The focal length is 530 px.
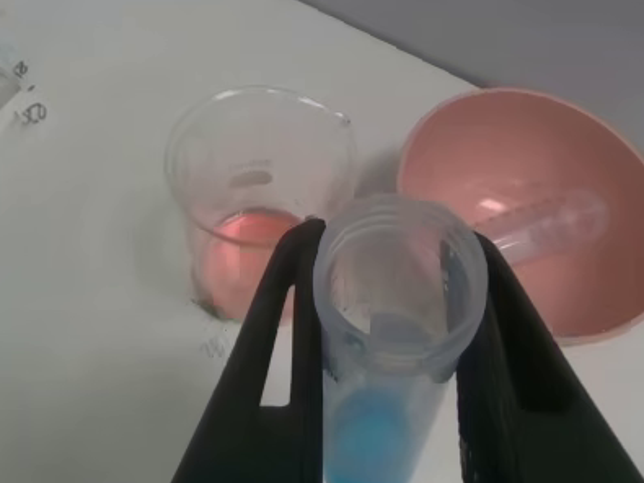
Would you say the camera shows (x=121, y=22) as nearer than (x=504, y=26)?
No

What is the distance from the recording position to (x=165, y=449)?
0.26 m

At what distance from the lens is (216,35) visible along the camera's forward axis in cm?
39.7

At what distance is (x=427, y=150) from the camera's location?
0.30 m

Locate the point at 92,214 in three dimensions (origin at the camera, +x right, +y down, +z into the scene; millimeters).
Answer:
(-136, -16, 318)

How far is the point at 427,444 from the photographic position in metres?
0.28

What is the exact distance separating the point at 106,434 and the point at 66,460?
0.02 meters

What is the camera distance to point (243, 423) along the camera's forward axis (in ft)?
0.25

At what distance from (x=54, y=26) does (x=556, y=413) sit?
0.42 m

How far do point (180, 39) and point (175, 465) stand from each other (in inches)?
11.37

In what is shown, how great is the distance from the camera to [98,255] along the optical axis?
30.7 cm

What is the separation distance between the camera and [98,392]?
271 mm

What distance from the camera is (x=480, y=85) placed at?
39.9 cm

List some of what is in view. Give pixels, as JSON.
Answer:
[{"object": "tube", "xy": [385, 390]}]

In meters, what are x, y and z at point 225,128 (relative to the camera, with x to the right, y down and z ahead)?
(-0.045, -0.053, 0.251)

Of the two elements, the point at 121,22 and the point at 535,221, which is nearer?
the point at 535,221

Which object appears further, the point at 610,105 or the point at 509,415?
the point at 610,105

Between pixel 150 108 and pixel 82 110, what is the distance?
43mm
